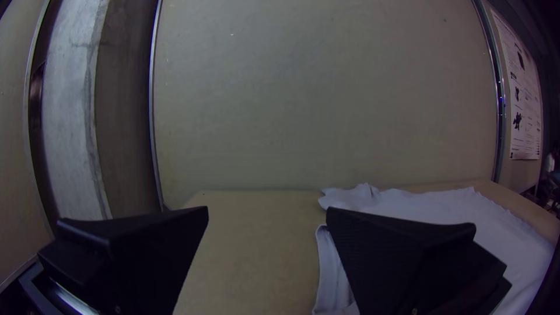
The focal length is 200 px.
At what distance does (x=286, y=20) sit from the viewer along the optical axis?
0.485m

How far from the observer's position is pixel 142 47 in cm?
50.7

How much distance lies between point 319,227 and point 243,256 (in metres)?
0.141

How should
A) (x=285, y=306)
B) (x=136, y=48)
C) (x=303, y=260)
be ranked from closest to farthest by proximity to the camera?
1. (x=285, y=306)
2. (x=303, y=260)
3. (x=136, y=48)

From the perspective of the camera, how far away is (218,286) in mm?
214

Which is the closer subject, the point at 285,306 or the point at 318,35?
the point at 285,306

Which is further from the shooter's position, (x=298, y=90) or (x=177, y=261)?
(x=298, y=90)

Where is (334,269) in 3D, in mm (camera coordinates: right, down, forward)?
(92, 151, 237)

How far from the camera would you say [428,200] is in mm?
403

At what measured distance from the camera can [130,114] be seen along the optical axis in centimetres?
51.8

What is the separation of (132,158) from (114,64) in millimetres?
302

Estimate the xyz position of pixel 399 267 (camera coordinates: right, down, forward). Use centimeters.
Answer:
(4.1, 3.4, 4.6)

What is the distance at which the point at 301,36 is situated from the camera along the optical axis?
494 millimetres

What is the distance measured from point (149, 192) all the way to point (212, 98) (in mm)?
394

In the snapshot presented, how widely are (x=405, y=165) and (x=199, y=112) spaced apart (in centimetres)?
66.6

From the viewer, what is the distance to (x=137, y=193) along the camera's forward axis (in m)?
0.560

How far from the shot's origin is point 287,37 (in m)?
0.497

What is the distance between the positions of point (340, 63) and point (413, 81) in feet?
0.872

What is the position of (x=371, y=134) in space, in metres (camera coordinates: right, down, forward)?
(0.309, -0.076, 0.538)

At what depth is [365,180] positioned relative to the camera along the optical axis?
22.32 inches

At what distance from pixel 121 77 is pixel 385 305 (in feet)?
2.276

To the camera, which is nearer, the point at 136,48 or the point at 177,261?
the point at 177,261

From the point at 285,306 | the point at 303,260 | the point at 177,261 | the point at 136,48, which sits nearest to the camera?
the point at 177,261
